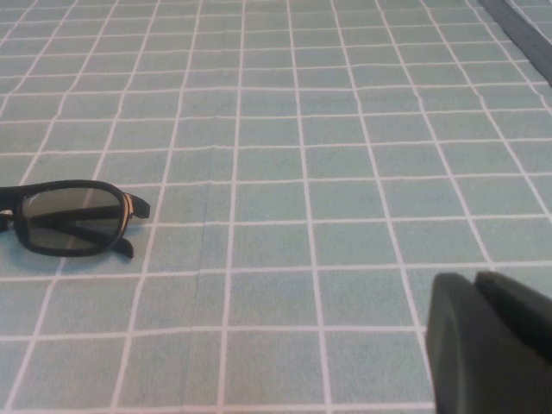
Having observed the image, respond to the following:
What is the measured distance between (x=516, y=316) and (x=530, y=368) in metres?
0.02

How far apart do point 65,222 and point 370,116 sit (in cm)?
24.5

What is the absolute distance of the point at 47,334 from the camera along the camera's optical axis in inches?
10.94

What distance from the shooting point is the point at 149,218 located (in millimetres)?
350

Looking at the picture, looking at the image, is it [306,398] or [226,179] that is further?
[226,179]

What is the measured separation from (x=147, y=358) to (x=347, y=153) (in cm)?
20.9

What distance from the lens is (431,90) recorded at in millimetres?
454

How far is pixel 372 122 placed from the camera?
420 mm

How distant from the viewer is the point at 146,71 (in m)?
0.51

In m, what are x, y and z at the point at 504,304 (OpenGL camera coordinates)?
(0.043, -0.016, -0.099)

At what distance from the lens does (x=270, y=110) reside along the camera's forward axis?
1.456 ft

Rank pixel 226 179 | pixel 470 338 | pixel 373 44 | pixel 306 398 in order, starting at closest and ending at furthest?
pixel 470 338 → pixel 306 398 → pixel 226 179 → pixel 373 44

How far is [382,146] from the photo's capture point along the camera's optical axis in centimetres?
39.5

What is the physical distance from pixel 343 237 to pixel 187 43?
0.33 meters

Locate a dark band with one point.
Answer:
(519, 28)

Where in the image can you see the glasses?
[72, 216]

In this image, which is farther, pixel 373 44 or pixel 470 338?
pixel 373 44

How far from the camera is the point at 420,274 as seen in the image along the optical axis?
307 millimetres

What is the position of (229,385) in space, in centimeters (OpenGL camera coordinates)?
(-2.2, -8.2, -25.8)
